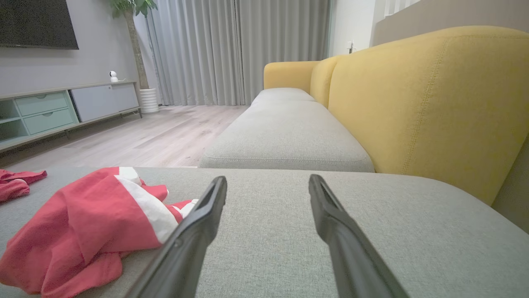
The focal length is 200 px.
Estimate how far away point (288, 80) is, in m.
2.69
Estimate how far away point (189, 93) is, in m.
3.76
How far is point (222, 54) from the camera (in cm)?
342.8
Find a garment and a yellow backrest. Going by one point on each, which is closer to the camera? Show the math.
Garment: at (82, 219), depth ≈ 19.1 cm
Yellow backrest: at (433, 99), depth ≈ 46.7 cm
Compare the depths: 19.1 < 46.7
Closer to the camera: garment
